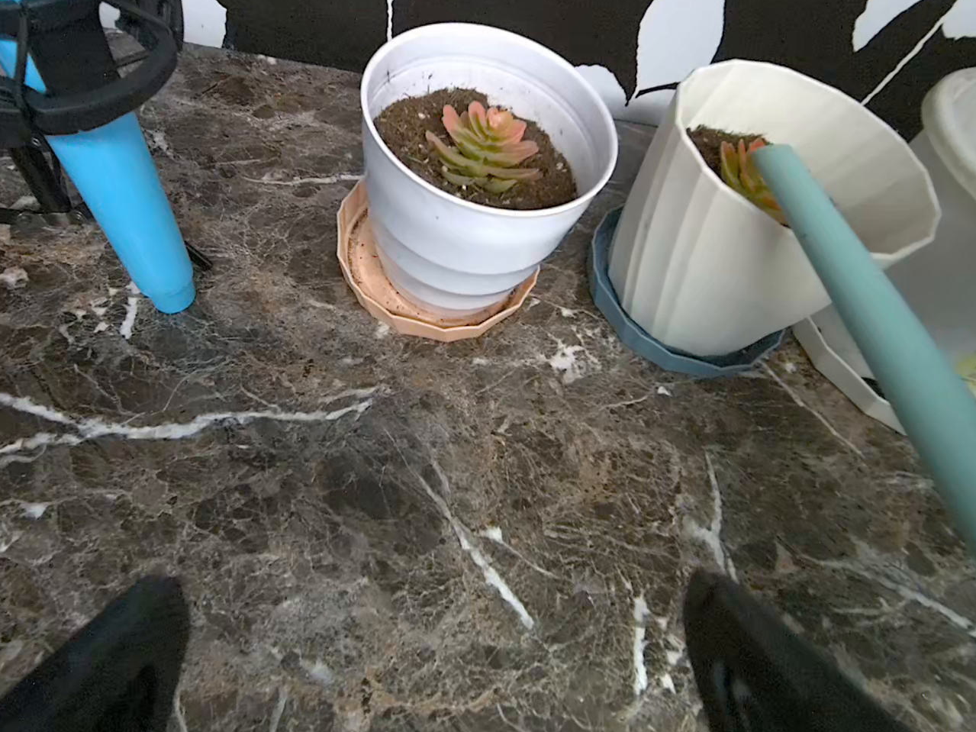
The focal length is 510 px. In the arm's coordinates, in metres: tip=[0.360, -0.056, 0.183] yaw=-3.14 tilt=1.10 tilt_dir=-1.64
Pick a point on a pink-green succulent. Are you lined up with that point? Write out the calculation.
Pink-green succulent: at (488, 152)
Spot straight below the gripper: (377, 659)
Gap right in the image ≈ 0.038 m
Gap up in the image ≈ 0.204 m
Image right, in the arm's axes = (cos(yaw), sin(yaw)) = (cos(-3.14), sin(-3.14)) = (-1.000, -0.002)
Image up, in the arm's axes = (-sin(yaw), cos(yaw)) = (0.002, -1.000)
Move = gap right · image right + gap up · image up = 0.038 · (-1.000, -0.002) + 0.204 · (0.002, -1.000) = (-0.038, -0.204) m
New position = tip + move = (0.360, -0.056) + (-0.038, -0.204) = (0.322, -0.260) m
Distance to move = √((-0.038)² + (-0.204)²) = 0.208 m
Lined up (within 0.02 m)? 0.208 ≥ 0.02, so no
